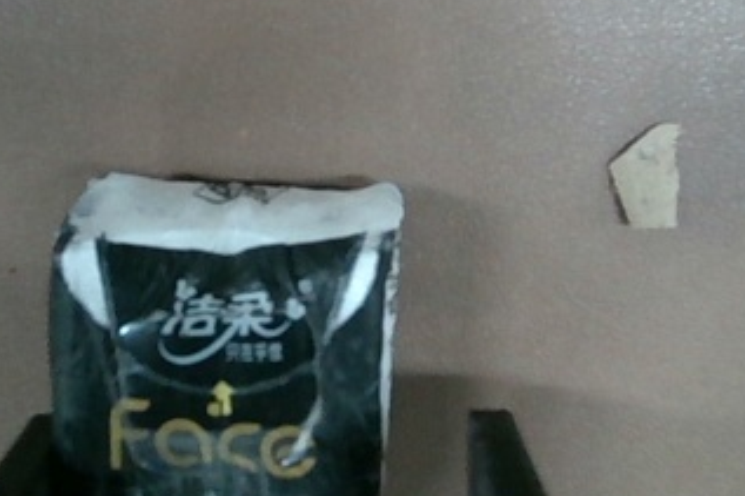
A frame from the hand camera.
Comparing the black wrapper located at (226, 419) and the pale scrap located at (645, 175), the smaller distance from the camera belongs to the black wrapper.
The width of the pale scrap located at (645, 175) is 1.2 centimetres.
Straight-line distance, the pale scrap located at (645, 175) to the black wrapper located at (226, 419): 8.1 centimetres.
